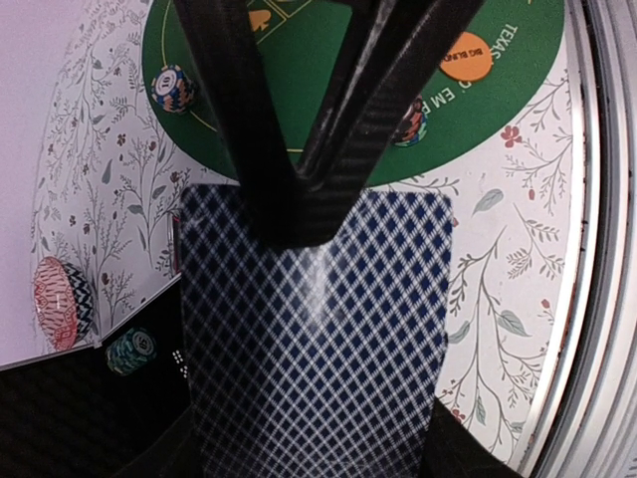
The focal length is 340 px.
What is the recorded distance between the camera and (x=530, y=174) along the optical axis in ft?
0.752

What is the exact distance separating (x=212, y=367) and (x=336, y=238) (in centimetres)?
4.0

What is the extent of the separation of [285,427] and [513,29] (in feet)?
1.075

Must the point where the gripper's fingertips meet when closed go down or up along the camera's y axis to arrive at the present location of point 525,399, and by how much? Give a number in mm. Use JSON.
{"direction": "down", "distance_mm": 88}

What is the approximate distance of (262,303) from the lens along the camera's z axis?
0.228ft

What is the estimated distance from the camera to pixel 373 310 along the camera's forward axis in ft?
0.230

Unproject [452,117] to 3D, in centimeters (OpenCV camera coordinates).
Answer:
(10.9, -9.4, 24.6)

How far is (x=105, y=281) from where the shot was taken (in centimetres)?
36.3

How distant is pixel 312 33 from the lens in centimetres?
28.1

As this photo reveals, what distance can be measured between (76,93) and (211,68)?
53.0 cm

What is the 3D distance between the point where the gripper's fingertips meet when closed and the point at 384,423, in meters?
0.030

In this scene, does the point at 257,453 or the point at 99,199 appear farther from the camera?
the point at 99,199

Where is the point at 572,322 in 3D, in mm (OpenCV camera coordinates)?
(225, 77, 231)

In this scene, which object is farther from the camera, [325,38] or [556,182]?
[325,38]

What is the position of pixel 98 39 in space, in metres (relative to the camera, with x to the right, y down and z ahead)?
(-0.334, -0.299, 0.388)

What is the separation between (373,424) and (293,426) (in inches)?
0.74

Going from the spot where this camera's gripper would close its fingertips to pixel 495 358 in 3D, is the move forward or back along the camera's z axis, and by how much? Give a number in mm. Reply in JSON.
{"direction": "forward", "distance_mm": 142}

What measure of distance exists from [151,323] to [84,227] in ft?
0.596

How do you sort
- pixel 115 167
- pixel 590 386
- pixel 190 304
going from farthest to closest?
pixel 115 167 → pixel 590 386 → pixel 190 304

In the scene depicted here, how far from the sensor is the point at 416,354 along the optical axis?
70mm

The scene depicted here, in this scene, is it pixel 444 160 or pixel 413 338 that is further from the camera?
pixel 444 160

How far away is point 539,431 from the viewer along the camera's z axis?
9.08 inches

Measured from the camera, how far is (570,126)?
0.216 meters

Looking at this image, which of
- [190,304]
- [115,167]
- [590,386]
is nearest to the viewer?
[190,304]

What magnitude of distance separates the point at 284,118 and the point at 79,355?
0.332 meters

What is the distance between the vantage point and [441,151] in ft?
0.818

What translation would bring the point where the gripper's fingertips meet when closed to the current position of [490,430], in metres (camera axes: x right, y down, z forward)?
(0.151, 0.118, 0.140)
